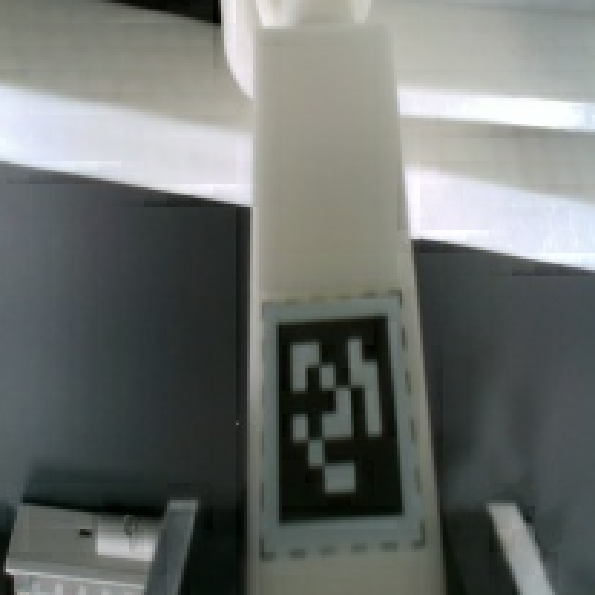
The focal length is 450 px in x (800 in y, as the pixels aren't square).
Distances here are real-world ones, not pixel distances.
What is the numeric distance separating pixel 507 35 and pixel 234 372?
0.177 m

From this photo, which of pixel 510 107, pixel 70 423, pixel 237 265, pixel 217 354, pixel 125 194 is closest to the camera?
pixel 510 107

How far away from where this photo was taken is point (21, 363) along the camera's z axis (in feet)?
0.880

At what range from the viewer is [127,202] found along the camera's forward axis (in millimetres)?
208

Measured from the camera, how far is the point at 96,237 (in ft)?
0.720

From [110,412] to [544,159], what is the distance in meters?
0.253

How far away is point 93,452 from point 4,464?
0.066 meters

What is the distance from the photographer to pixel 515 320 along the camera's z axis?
9.54 inches

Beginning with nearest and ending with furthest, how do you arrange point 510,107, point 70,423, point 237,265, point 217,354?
point 510,107, point 237,265, point 217,354, point 70,423

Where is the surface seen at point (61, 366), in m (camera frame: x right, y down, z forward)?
(-0.137, 0.023, 0.270)

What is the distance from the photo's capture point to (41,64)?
0.491 ft

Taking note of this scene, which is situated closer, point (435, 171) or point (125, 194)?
point (435, 171)

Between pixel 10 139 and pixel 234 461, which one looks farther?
pixel 234 461

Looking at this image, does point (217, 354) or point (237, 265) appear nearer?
point (237, 265)

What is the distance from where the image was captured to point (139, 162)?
0.157 meters

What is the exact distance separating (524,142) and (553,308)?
3.69 inches

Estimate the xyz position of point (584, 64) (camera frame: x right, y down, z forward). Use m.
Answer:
(0.098, -0.044, 0.152)

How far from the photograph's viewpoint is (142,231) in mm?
217

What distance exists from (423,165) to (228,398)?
0.535ft

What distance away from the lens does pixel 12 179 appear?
20.4cm

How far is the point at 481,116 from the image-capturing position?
0.154 m

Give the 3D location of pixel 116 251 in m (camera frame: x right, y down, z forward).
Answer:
(-0.088, -0.013, 0.224)

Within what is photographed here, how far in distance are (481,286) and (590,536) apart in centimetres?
23.5
